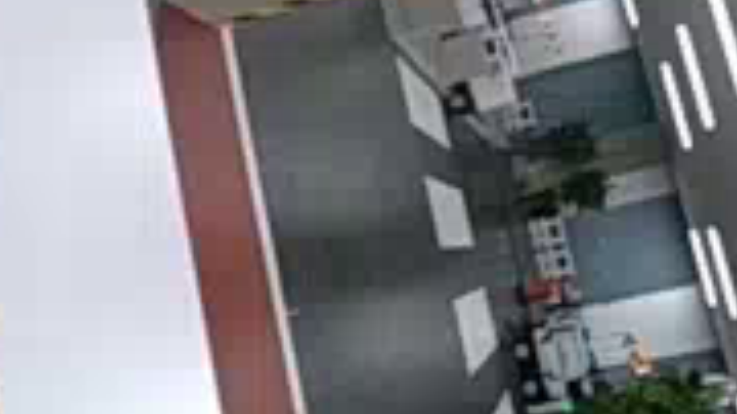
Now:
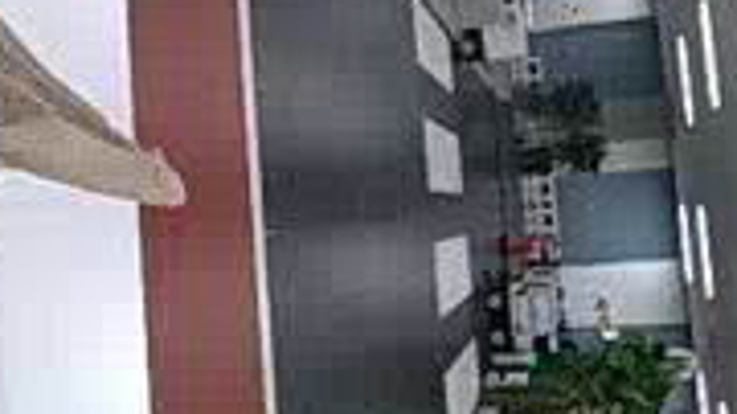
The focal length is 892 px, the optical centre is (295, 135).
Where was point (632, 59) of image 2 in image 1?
[618, 91]
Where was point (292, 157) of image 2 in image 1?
[303, 234]
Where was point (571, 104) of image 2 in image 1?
[567, 143]
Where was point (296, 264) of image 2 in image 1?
[322, 339]
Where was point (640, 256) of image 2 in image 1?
[659, 286]
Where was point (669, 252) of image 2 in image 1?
[687, 277]
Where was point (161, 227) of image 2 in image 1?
hidden
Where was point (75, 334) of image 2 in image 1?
out of view
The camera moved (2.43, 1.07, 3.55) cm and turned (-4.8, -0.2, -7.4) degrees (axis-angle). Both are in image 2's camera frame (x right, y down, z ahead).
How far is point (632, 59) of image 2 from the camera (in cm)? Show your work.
In image 1: (618, 91)
Lens distortion: small
With the camera's turn undone = (618, 91) rotated by (4.8, 0.2, 7.4) degrees = (631, 58)
Parallax in x = 631 − 632 = -1 px, too small to triangulate
Estimated depth ≈ 1294.8 cm
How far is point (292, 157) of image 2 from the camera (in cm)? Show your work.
In image 1: (303, 234)
Lens distortion: small
With the camera's turn undone = (303, 234) rotated by (4.8, 0.2, 7.4) degrees = (298, 159)
Parallax in x = 298 − 292 = 6 px, too small to triangulate
Estimated depth ≈ 354.3 cm
